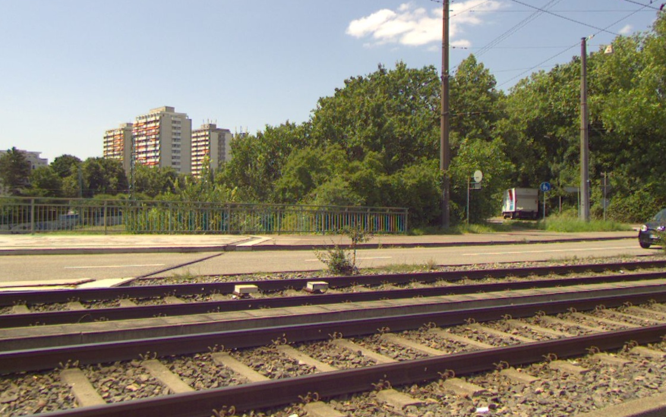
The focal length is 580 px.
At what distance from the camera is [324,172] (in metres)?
27.4

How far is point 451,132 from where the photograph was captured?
3720 cm

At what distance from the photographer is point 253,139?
1360 inches

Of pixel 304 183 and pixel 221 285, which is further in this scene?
pixel 304 183

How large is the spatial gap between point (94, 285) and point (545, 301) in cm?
610

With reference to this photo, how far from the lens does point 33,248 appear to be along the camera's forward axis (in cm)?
1392

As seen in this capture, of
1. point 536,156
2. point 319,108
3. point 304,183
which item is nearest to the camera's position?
point 304,183

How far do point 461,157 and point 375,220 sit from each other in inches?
344

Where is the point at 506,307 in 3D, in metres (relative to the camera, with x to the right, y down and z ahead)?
(2.19, 1.21, 7.87)

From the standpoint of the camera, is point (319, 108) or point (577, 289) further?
point (319, 108)

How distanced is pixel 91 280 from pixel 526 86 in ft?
234

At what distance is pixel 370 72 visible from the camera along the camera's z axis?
39.1m

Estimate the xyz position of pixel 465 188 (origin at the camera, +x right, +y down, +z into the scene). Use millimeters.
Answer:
(7285, -1111, 33882)

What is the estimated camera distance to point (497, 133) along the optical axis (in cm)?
4337

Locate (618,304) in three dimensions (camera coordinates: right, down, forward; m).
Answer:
(3.96, 1.28, 8.83)

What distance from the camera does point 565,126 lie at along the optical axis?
63494mm

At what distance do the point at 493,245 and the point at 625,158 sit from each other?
43868 mm

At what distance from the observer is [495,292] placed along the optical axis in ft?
28.3

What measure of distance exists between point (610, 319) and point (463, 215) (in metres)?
25.2

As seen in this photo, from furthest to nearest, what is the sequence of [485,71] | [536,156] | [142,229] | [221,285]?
[536,156]
[485,71]
[142,229]
[221,285]

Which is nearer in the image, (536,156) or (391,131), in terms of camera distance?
(391,131)

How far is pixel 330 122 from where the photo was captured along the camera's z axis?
3159 centimetres

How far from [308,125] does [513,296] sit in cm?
2656
